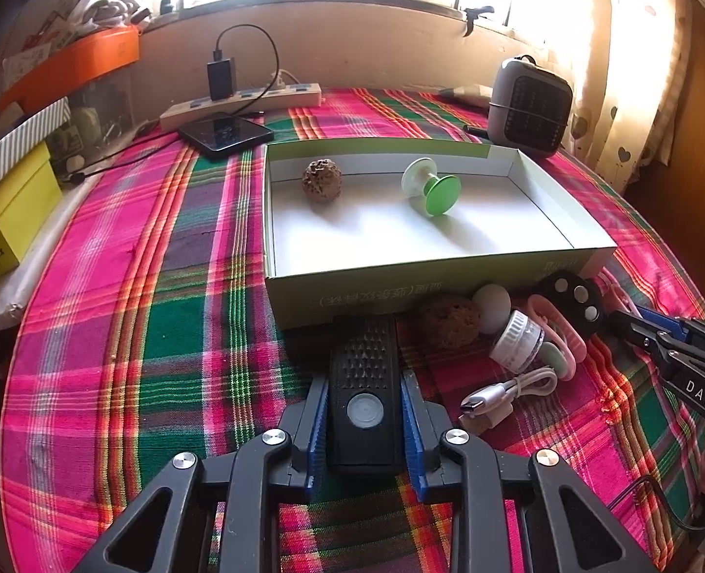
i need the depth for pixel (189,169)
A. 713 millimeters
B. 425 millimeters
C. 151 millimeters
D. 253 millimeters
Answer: D. 253 millimeters
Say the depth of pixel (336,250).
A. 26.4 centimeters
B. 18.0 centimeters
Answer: B. 18.0 centimeters
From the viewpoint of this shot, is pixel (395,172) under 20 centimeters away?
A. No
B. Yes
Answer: A. No
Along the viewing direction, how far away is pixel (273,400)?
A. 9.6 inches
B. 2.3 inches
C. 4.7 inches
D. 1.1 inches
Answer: C. 4.7 inches
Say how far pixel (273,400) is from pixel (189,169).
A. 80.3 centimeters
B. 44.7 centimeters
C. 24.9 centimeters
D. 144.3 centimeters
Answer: C. 24.9 centimeters
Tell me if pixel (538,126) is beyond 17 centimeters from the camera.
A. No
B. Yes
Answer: B. Yes
